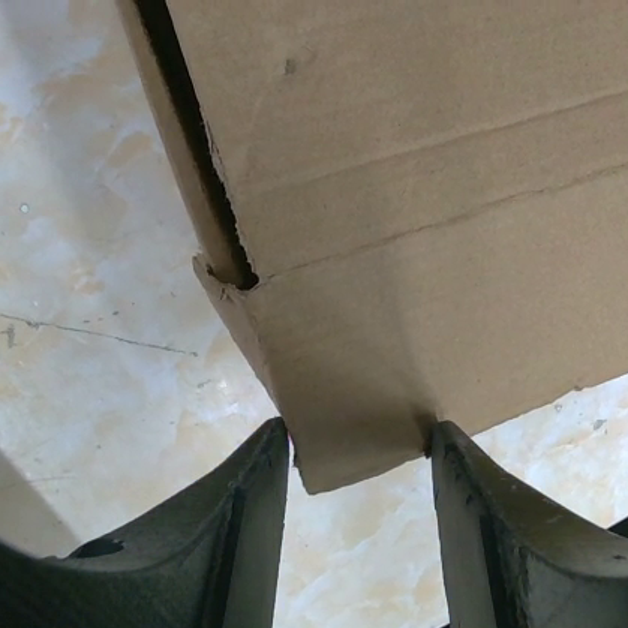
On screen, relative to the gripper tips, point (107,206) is higher.
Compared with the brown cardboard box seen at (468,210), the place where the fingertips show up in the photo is lower.
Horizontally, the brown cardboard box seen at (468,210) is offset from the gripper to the right.
